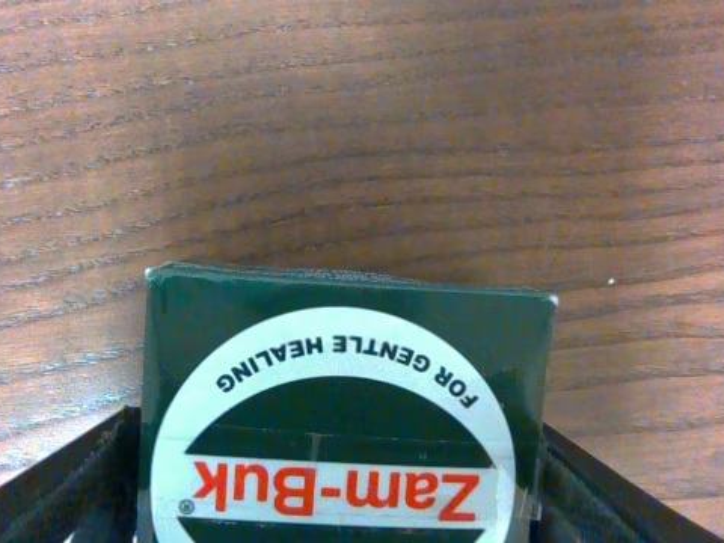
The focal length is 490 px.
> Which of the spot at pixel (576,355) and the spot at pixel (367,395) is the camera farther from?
The spot at pixel (576,355) lies farther out.
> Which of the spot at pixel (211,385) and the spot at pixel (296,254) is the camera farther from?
The spot at pixel (296,254) lies farther out.
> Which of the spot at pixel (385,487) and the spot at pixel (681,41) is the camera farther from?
The spot at pixel (681,41) lies farther out.
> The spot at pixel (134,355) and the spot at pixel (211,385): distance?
Best guess: 3.4 cm.
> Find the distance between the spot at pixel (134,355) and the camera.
9.5 cm from the camera.
